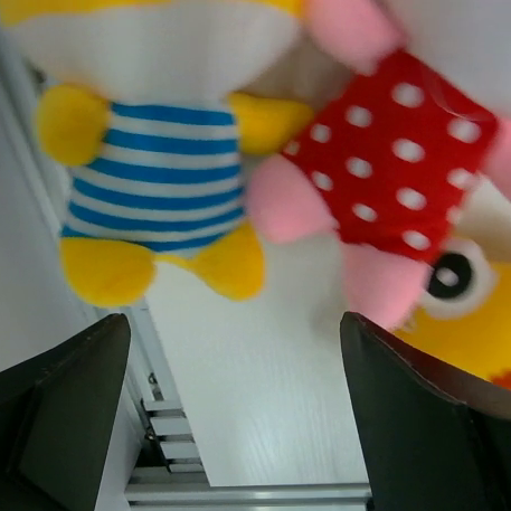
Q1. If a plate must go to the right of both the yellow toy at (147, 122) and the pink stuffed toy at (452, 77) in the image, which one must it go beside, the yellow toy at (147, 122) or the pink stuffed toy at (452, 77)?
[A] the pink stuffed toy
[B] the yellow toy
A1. [A]

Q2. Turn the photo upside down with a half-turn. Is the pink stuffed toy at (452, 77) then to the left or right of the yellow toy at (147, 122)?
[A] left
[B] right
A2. [A]

